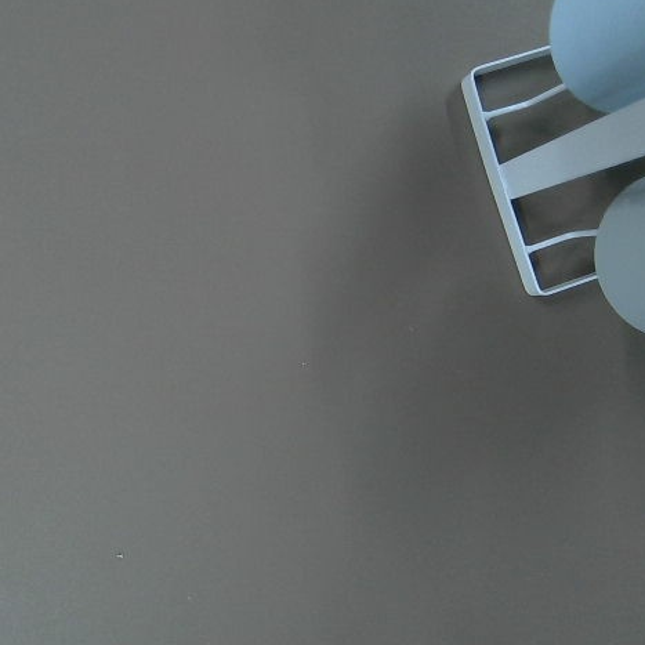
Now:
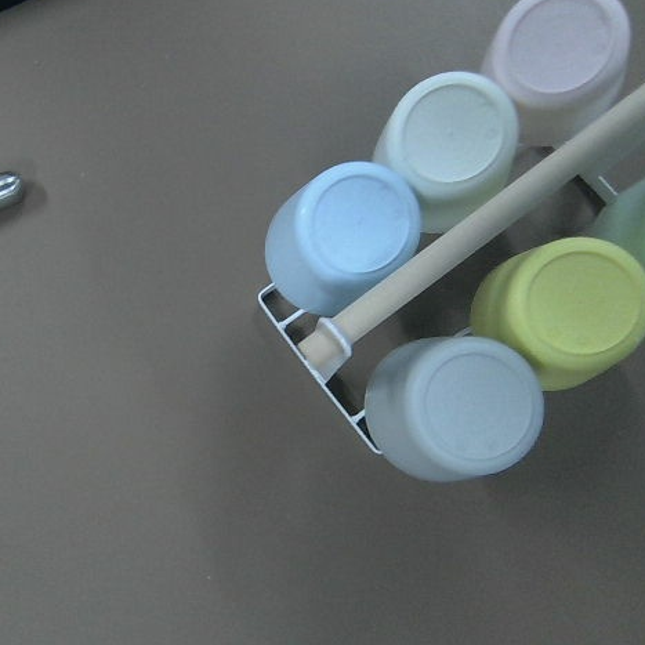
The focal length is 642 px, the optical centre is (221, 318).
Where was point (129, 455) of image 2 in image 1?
[254, 205]
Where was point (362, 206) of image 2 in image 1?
out of view
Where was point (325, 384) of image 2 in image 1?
[510, 200]
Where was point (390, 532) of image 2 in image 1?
[514, 381]
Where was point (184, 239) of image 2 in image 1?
out of view
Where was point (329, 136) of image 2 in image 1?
out of view
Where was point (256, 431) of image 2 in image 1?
[408, 228]
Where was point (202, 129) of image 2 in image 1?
out of view
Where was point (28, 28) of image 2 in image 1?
out of view
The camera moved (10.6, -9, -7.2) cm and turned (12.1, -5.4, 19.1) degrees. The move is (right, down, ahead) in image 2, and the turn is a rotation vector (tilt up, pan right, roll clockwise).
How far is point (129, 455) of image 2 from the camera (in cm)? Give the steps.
Same point in image 1: (254, 205)
Lens distortion: small
Corrected for the turn = (254, 205) rotated by (-12.1, 5.4, -19.1) degrees = (297, 325)
Disparity in x = 297 - 129 = 168 px
Pixels from centre = 297 - 221 = 76 px
Depth = (focal length * move right - pixels from centre * move ahead) / disparity = (642 * 10.6 - 76 * (-7.2)) / 168 = (6805.2 - (-547.2)) / 168 = 7352.4 / 168 = 43.8 cm
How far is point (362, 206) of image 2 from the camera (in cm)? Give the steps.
Same point in image 1: out of view, so can't triangulate
Depth by eye: about 28.7 cm
